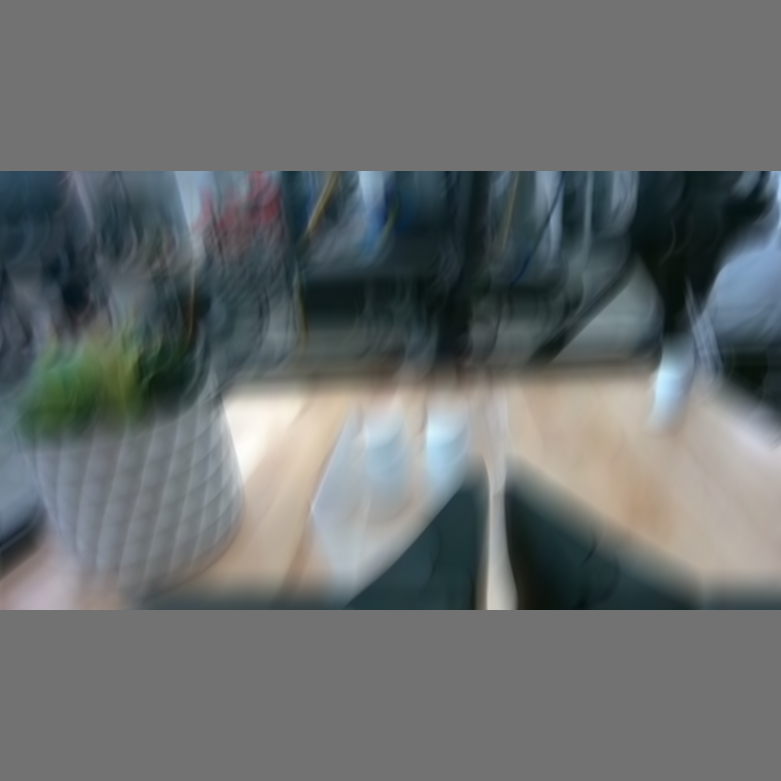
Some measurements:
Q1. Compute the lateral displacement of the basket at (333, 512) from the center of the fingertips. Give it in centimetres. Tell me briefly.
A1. Close to 10.0 cm left.

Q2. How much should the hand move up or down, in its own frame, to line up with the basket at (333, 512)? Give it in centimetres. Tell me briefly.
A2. Target offset 13.5 cm down.

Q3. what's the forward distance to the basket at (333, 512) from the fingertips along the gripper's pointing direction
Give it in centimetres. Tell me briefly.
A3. Looks like 21.0 cm.

